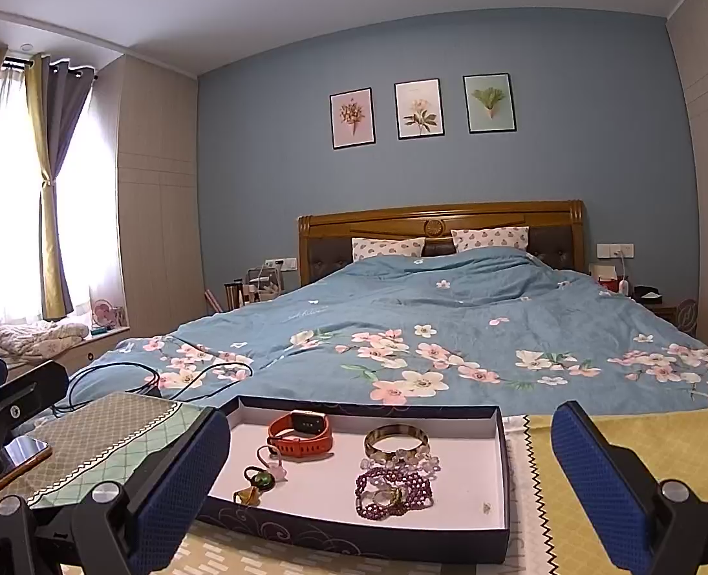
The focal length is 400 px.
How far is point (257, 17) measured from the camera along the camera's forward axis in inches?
84.05

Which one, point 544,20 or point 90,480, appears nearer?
point 90,480

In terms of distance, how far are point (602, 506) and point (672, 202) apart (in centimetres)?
269.7

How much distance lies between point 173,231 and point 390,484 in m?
2.88

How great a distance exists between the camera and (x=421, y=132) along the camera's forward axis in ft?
7.76

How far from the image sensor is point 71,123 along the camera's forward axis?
2.07 metres

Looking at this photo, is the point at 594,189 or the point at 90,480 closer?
the point at 90,480

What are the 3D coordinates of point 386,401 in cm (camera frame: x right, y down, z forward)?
(5.1, 18.0, 61.1)

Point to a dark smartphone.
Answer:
(8, 466)

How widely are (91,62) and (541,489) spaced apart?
3.27m

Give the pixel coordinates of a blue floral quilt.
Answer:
[450,318]

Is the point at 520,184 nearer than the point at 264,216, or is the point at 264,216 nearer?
the point at 520,184

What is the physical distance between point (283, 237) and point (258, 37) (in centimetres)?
151.7

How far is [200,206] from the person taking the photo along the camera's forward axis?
3019 mm

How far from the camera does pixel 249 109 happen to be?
2.76 metres

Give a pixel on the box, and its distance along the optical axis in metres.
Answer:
(366, 544), 0.218 metres

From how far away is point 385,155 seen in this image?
2.46m

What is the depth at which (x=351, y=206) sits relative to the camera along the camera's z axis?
8.481 ft

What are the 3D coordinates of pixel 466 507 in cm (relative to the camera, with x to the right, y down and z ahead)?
(8.3, 16.8, 26.1)

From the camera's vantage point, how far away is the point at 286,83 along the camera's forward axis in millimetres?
2636
